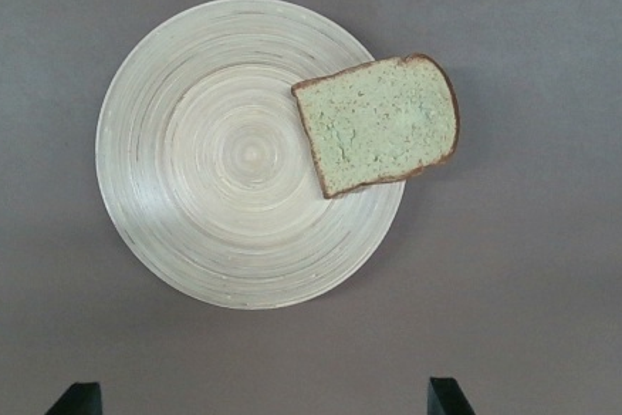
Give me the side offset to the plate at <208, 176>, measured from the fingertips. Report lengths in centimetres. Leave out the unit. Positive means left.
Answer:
8.7
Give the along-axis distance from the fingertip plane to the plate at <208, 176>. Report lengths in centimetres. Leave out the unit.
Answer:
40.5
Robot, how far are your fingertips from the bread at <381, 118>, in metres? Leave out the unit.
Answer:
0.367
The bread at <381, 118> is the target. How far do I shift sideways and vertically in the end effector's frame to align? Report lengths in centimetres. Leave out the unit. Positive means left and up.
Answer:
(-8.1, 9.0)
